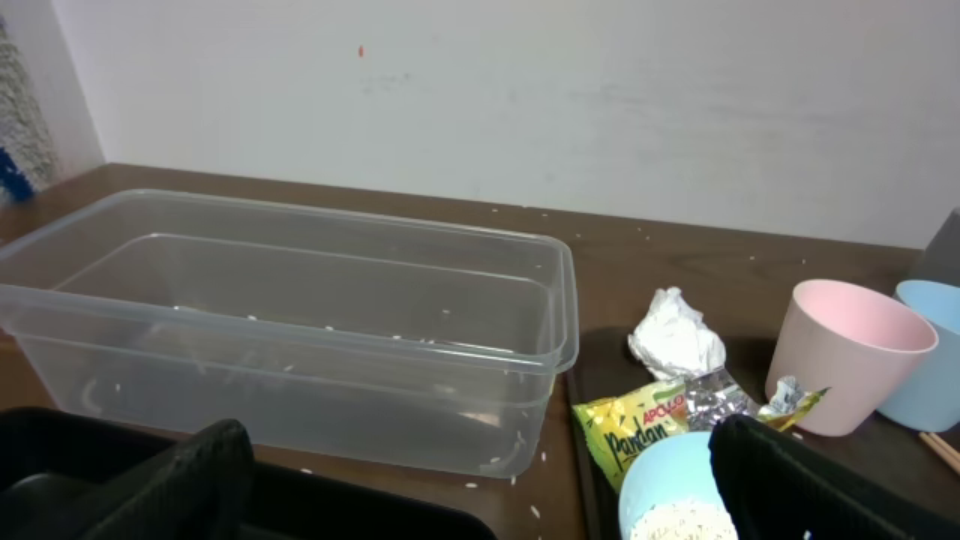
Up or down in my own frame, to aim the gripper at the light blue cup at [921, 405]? Down
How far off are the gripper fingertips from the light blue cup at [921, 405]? Approx. 14.4 in
